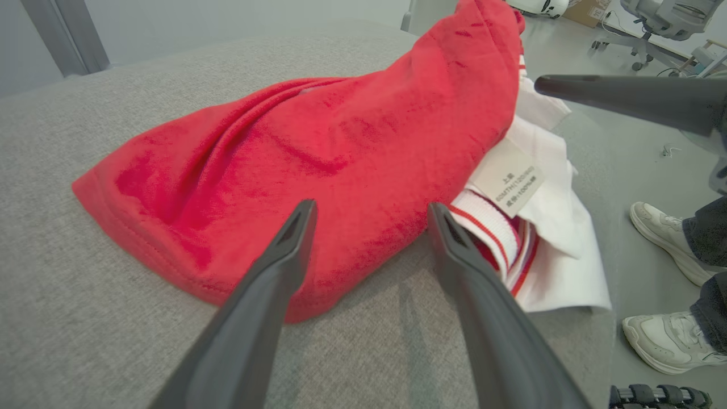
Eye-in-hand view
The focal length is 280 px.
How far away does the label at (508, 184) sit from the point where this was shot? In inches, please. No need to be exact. 5
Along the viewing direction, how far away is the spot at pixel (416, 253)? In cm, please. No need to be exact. 16
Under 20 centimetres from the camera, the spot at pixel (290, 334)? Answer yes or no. Yes
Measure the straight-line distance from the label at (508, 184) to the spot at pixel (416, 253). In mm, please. 61
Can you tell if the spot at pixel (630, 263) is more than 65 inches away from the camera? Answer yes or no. No
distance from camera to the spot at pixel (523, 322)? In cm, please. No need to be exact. 6
